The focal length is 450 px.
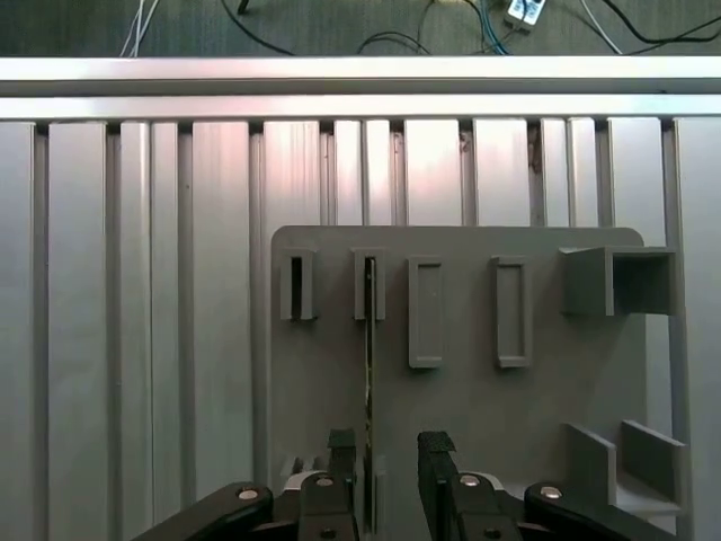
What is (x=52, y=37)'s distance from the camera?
109.4cm

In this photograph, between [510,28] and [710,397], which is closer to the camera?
[710,397]

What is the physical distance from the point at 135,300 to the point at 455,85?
0.22 metres

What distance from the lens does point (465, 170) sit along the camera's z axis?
0.26 metres

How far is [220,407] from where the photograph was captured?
24.4cm

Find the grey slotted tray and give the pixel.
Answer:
[474, 407]

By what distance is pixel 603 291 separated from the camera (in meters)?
0.21

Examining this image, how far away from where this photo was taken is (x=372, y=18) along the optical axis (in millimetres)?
1109

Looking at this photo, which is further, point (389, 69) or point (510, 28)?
point (510, 28)

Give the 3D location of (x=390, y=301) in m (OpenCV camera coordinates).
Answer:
(0.017, 0.013, 0.240)

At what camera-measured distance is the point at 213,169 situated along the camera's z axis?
0.25 meters

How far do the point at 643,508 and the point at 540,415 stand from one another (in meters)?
0.06

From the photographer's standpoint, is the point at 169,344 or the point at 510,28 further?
the point at 510,28

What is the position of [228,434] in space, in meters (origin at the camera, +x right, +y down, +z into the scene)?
(-0.071, 0.086, 0.244)

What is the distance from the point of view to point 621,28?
113.1 cm

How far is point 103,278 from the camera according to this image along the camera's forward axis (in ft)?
0.80

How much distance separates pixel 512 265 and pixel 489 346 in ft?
0.15

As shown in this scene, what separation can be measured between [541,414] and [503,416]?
0.02 meters
